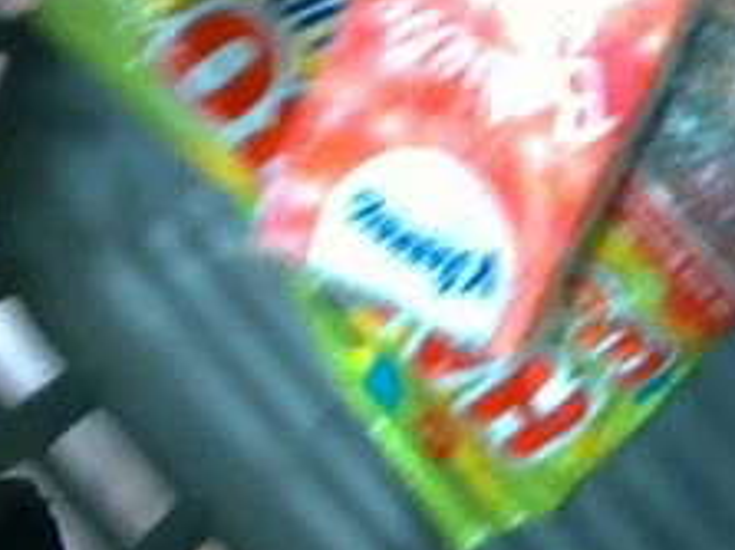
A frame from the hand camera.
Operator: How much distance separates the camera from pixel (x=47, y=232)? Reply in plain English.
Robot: About 9.6 inches from the camera.
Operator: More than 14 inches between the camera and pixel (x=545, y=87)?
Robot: Nope.
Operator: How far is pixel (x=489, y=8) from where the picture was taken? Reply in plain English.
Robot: The depth is 6.7 inches.
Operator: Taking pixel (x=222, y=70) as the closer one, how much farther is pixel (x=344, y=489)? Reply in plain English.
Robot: It's 1.6 inches farther away.
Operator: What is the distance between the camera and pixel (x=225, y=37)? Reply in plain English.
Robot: 8.1 inches from the camera.
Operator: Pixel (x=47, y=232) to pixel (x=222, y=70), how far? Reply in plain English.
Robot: Estimated: 2.4 inches.
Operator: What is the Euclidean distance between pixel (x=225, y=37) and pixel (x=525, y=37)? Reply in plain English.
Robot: Somewhere around 2.5 inches.
